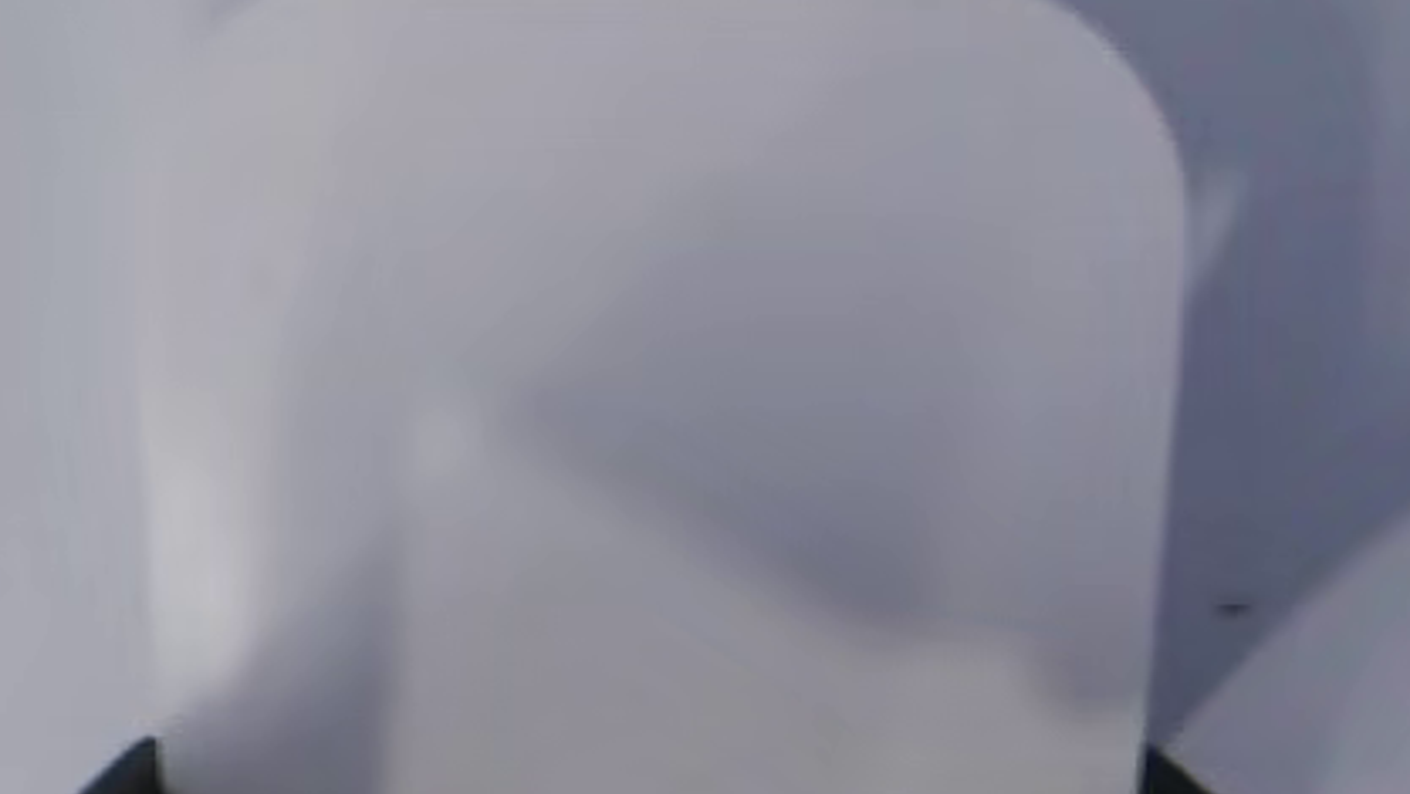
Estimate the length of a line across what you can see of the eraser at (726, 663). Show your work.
Actual size ~ 5.9 cm
Opposite edges: (163, 663), (1147, 663)
Size in pixels = 1147 - 163 = 984 px
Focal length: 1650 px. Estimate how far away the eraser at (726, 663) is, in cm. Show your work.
Distance = focal length * actual size / size in pixels = 1650 * 5.9 / 984 = 9.9 cm
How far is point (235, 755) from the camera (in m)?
0.103
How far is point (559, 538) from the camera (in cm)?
9.8
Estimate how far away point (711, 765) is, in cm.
10.2
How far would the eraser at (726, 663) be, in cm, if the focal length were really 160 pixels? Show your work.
Distance = focal length * actual size / size in pixels = 160 * 5.9 / 984 = 1.0 cm
